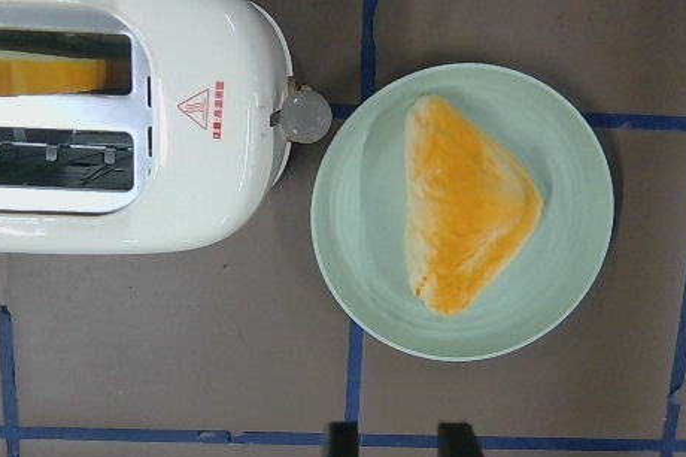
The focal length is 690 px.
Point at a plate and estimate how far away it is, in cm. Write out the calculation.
Position in the image: (358, 214)
Endpoints: (312, 212), (612, 212)
Apparent size = 612 − 312 = 300 px
Real size ≈ 19.9 cm
Depth = focal length × real size ÷ apparent size = 690 × 19.9 ÷ 300 = 45.8 cm
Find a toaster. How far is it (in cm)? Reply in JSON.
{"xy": [63, 103], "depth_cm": 30.3}
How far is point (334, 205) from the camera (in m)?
0.463
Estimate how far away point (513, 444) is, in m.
0.516
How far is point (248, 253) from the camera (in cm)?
48.1
